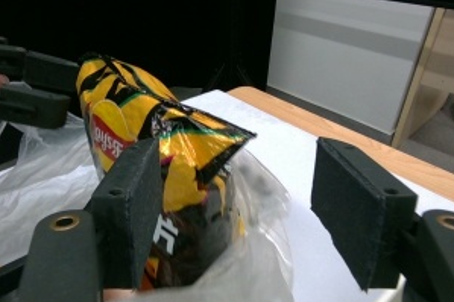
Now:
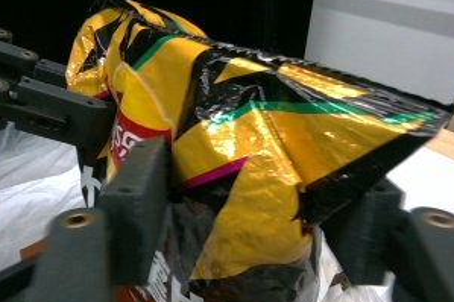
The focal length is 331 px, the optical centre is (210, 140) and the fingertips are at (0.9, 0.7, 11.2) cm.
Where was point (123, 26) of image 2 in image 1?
[111, 79]
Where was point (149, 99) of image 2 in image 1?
[123, 123]
